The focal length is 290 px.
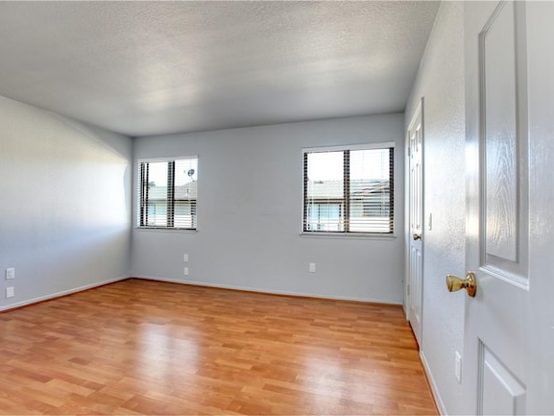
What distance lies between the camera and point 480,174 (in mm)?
736

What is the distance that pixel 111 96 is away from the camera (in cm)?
321

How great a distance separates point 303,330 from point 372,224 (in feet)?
5.46

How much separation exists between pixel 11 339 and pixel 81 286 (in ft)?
5.39

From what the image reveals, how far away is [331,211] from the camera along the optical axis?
12.9 ft

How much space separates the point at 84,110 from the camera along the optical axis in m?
3.71

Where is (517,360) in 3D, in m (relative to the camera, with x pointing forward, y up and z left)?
(0.55, -0.29, -0.46)

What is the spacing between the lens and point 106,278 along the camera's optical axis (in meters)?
4.61

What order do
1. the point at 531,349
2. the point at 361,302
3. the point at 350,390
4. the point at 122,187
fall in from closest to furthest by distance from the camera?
the point at 531,349 → the point at 350,390 → the point at 361,302 → the point at 122,187

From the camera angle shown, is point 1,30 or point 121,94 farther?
point 121,94

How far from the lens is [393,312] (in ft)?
11.0

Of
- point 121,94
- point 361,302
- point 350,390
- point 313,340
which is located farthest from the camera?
point 361,302

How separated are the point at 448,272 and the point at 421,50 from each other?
1.72 m

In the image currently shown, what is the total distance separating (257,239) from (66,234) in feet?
8.60

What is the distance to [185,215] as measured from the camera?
4780 mm

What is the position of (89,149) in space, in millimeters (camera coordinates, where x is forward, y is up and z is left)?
(4315, 868, 2773)

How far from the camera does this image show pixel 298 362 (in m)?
2.22

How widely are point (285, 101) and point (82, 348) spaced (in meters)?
3.07

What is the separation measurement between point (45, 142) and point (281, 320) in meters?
3.70

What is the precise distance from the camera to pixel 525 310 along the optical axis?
0.52m

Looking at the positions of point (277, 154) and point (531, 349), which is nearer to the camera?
point (531, 349)

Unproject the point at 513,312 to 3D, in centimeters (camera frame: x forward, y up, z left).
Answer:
(57, -21, -47)

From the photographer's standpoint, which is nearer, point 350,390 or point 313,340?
point 350,390
